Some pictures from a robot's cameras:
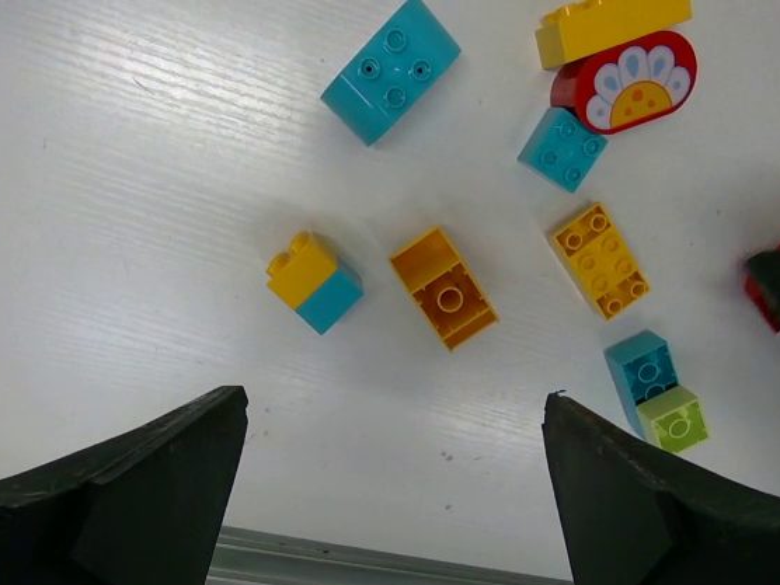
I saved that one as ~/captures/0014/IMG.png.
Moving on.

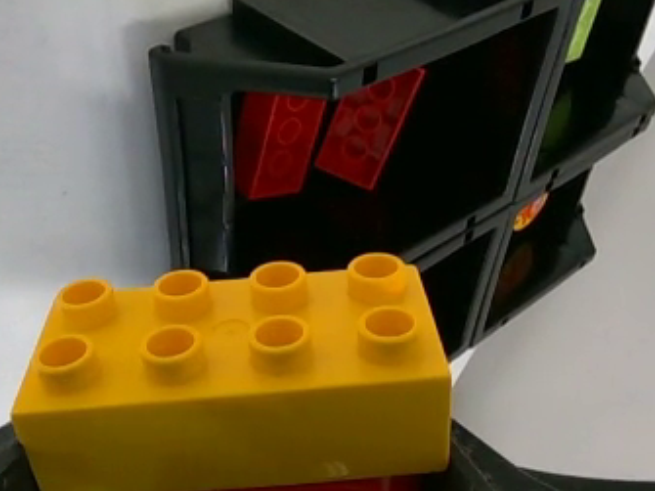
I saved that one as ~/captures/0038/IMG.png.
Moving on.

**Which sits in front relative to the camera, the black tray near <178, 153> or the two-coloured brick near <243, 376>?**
The two-coloured brick

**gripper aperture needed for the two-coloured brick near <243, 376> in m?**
About 0.035 m

